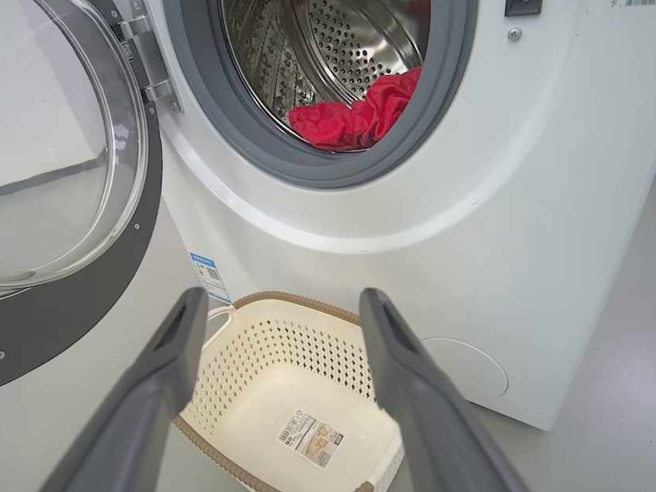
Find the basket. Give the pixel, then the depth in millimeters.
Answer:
(287, 346), 626 millimeters

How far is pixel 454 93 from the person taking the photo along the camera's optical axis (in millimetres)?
350

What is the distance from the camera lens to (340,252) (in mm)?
499

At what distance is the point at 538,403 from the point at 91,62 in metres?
0.670

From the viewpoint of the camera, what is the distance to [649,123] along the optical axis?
0.280 meters

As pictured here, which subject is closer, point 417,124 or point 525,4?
point 525,4

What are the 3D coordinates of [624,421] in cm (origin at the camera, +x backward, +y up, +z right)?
(-52.8, -22.9, 38.2)

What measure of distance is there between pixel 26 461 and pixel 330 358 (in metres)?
0.538

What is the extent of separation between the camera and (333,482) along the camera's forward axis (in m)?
0.488

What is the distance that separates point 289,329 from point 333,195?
0.793 feet

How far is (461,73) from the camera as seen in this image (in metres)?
0.337

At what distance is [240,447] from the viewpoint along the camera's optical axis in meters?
0.535

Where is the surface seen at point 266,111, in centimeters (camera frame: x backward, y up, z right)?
(-57.4, 19.9, -9.3)

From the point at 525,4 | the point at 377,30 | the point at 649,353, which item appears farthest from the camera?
the point at 377,30

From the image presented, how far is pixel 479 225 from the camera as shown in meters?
0.381

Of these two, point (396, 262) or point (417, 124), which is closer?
point (417, 124)

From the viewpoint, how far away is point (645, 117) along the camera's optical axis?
27.9 centimetres

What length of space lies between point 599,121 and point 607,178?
0.143ft
